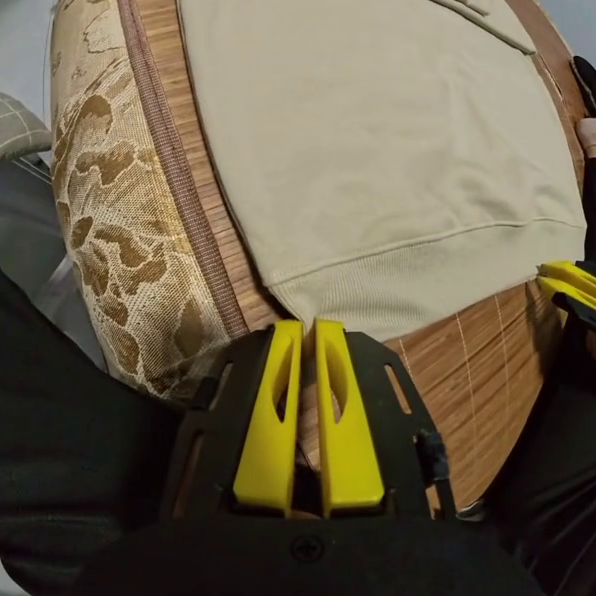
The spot at pixel column 396, row 270 appears at a camera distance of 7.6 inches.
The real-world distance between the spot at pixel column 406, row 214 and the spot at pixel column 402, row 87 is approximately 5.0 inches.
Measured from the camera, the spot at pixel column 498, row 324 is 9.7 inches away.
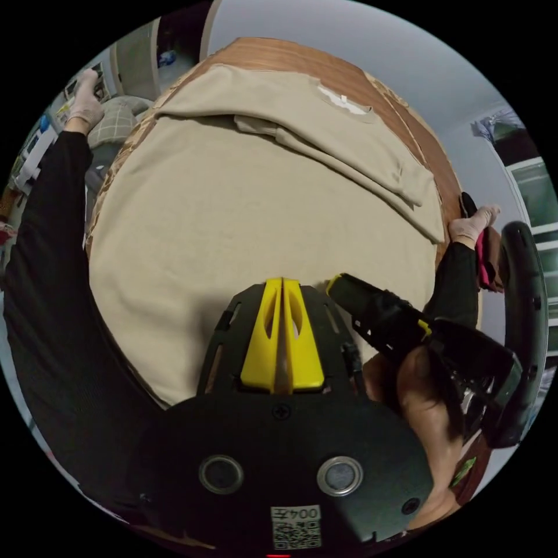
The spot at pixel column 365, row 208 appears at a camera distance of 8.8 inches.
The real-world distance between the spot at pixel column 222, row 154 and the spot at pixel column 340, row 389 is approximately 10.0 inches.
Measured from the camera, the spot at pixel column 320, row 232 is 7.6 inches away.
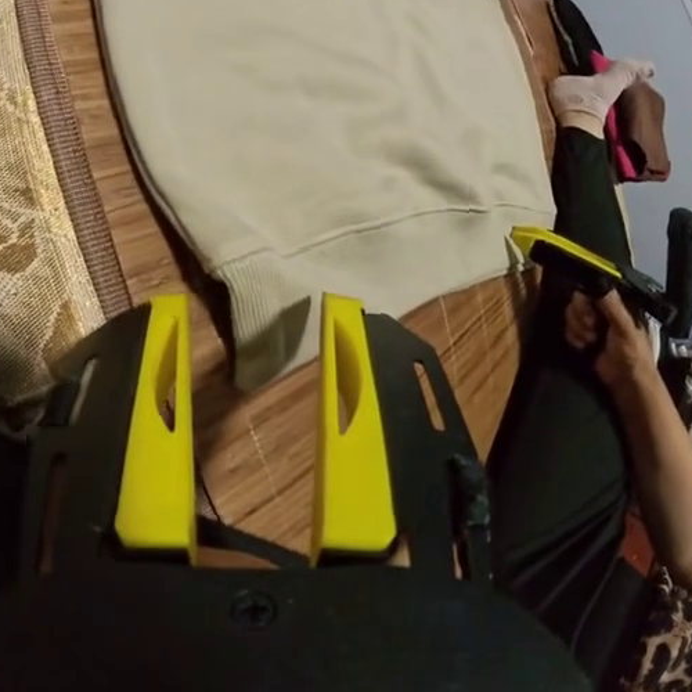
The spot at pixel column 280, row 457 appears at a camera distance of 8.6 inches.
The real-world distance between the spot at pixel column 67, row 305 and the spot at pixel column 280, row 457 is approximately 5.5 inches.
Measured from the camera, the spot at pixel column 242, row 436 is 7.9 inches away.
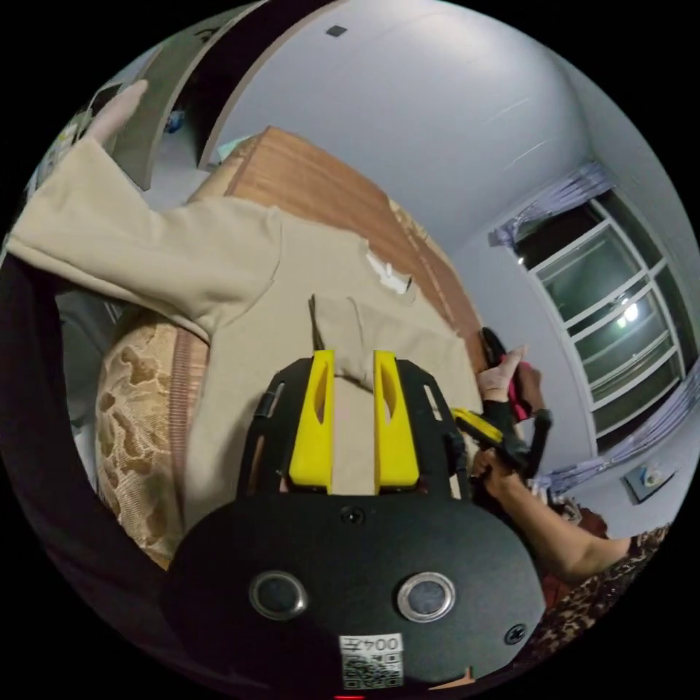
The spot at pixel column 430, row 472 appears at a camera distance of 2.4 inches.
The real-world distance between the spot at pixel column 485, row 342 and the spot at pixel column 430, row 472 is approximately 47.6 inches.
Measured from the camera, the spot at pixel column 478, row 362 is 32.0 inches away.
